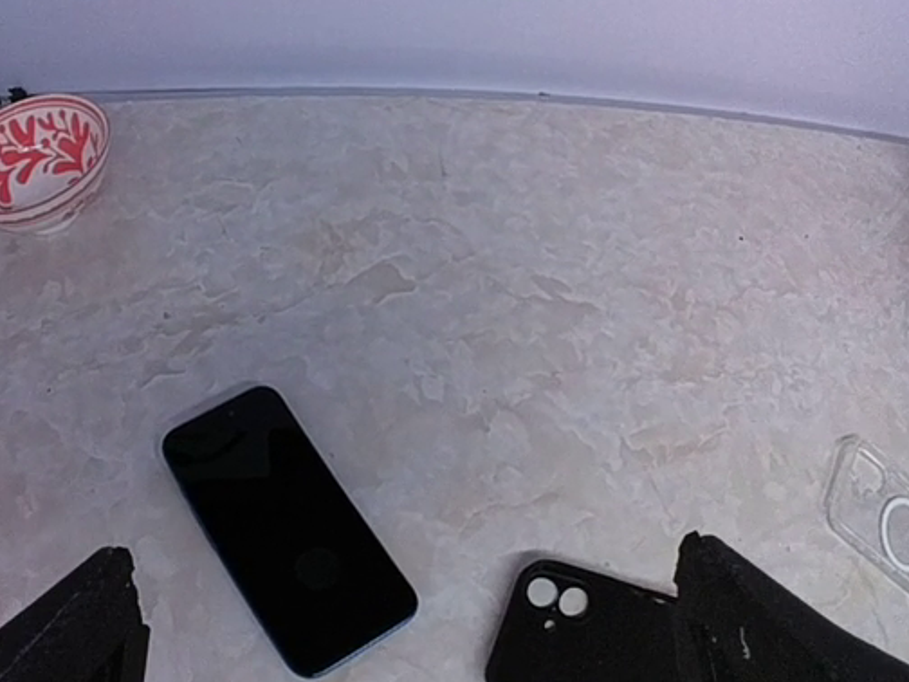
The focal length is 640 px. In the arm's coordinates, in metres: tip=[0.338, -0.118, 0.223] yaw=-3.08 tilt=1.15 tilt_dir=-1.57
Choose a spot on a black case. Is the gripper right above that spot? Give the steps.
Black case: pixel (606, 655)
Going straight down, the gripper lands at: (348, 668)
Offset right in the image ≈ 0.129 m
Offset up in the image ≈ -0.001 m
Image right, in the arm's axes = (cos(yaw), sin(yaw)) = (cos(-3.08), sin(-3.08)) = (-0.998, -0.062)
Image up, in the arm's axes = (-sin(yaw), cos(yaw)) = (0.062, -0.998)
Move = offset right · image right + offset up · image up = 0.129 · (-0.998, -0.062) + (-0.001) · (0.062, -0.998) = (-0.129, -0.007) m
New position = tip + move = (0.338, -0.118) + (-0.129, -0.007) = (0.209, -0.125) m
Length of the move = √((-0.129)² + (-0.007)²) = 0.129 m
Lined up (within 0.02 m)? 0.129 ≥ 0.02, so no
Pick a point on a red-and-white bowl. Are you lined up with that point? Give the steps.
Red-and-white bowl: pixel (29, 165)
Going straight down, the gripper lands at: (348, 668)
Offset right in the image ≈ -0.244 m
Offset up in the image ≈ 0.301 m
Image right, in the arm's axes = (cos(yaw), sin(yaw)) = (cos(-3.08), sin(-3.08)) = (-0.998, -0.062)
Image up, in the arm's axes = (-sin(yaw), cos(yaw)) = (0.062, -0.998)
Move = offset right · image right + offset up · image up = -0.244 · (-0.998, -0.062) + 0.301 · (0.062, -0.998) = (0.262, -0.285) m
New position = tip + move = (0.338, -0.118) + (0.262, -0.285) = (0.600, -0.403) m
Length of the move = √(0.262² + (-0.285)²) = 0.387 m
Lined up (within 0.02 m)? 0.387 ≥ 0.02, so no
